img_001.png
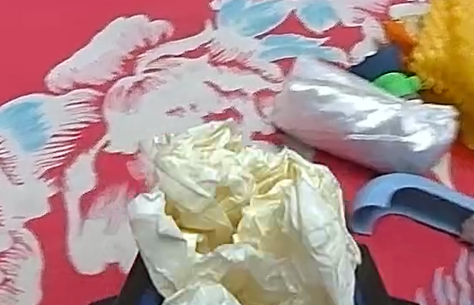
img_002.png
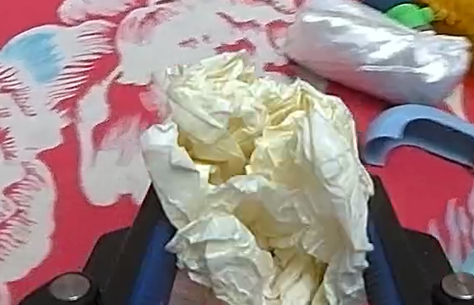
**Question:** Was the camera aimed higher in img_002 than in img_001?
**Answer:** No.

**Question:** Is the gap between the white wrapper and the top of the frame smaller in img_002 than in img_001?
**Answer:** Yes.

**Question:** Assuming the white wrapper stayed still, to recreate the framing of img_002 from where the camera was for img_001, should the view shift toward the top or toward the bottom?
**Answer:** Toward the bottom.

